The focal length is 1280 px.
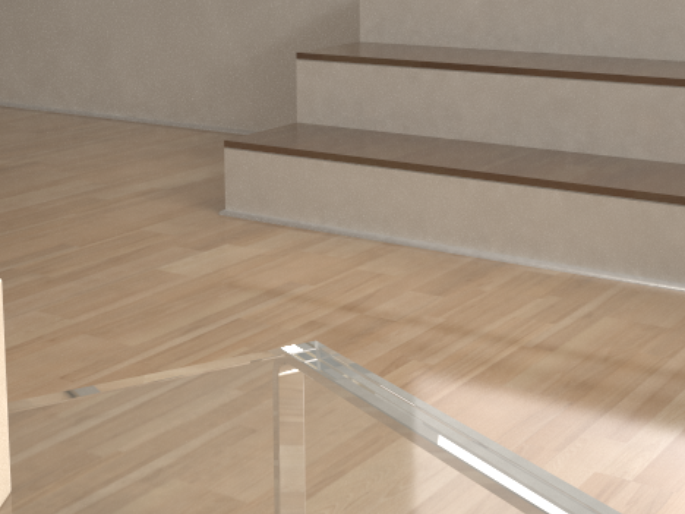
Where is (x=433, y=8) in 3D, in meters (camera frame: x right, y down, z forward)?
(0.20, -0.54, 2.76)

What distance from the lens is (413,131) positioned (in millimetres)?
2572

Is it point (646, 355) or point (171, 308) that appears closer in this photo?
point (646, 355)

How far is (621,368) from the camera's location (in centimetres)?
174

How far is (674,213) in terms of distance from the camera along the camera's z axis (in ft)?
6.73

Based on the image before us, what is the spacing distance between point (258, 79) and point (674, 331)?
1.75m

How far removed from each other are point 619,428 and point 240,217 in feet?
3.76

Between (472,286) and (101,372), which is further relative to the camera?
(472,286)

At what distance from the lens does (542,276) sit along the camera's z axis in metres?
2.15

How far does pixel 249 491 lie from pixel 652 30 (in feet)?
6.28

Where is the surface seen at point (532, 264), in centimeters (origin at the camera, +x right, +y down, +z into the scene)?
(32, 1, 220)

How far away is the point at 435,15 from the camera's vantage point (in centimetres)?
277

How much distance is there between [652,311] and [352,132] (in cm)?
84

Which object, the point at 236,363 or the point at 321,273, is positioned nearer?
the point at 236,363

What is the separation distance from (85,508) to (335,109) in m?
1.93

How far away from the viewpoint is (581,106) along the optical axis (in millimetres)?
2361

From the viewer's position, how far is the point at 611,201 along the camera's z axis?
6.91 feet

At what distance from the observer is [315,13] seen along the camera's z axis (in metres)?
3.24

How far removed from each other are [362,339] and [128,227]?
2.54ft

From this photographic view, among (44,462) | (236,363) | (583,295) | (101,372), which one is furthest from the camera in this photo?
(583,295)

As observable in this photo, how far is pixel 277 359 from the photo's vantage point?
3.41 feet

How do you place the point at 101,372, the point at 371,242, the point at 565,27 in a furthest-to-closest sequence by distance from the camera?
the point at 565,27, the point at 371,242, the point at 101,372

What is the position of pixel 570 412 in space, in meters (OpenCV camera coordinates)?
(0.27, 0.18, 1.60)
